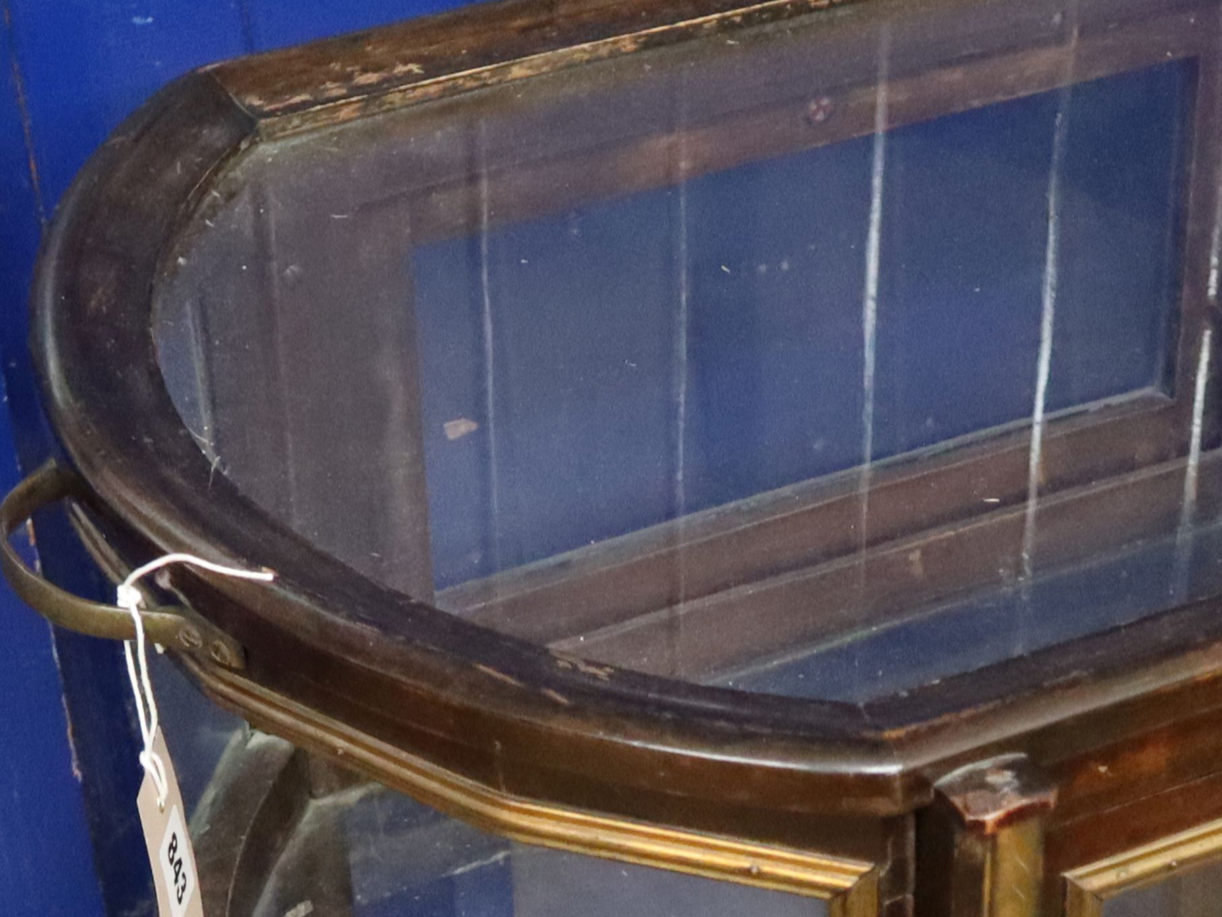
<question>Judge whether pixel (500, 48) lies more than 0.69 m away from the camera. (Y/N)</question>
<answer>Y.</answer>
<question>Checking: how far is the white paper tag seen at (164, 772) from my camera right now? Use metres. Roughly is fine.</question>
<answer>1.5</answer>
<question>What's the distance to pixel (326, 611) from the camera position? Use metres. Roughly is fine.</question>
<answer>1.4</answer>
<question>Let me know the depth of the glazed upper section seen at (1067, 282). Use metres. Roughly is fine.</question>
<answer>1.7</answer>
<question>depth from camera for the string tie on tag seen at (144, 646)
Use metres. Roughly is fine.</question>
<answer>1.5</answer>
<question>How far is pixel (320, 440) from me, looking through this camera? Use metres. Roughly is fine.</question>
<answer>1.6</answer>
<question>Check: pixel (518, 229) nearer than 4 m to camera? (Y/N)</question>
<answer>Y.</answer>
